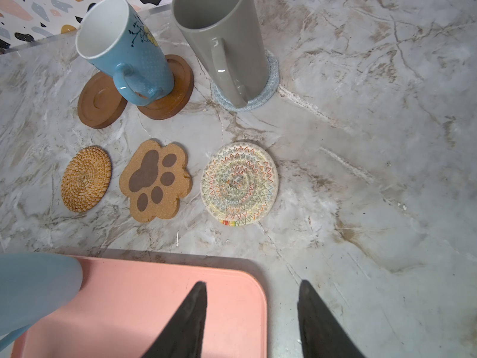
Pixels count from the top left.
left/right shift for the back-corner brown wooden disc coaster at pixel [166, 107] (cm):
left: 14.0
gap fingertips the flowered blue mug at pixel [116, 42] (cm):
27.7
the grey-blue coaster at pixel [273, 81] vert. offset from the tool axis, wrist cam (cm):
up: 7.4
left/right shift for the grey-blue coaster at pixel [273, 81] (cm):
right: 2.7
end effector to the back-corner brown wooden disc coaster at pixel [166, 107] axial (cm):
26.9
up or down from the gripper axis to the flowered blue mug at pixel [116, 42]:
up
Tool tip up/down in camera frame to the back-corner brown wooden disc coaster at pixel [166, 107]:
up
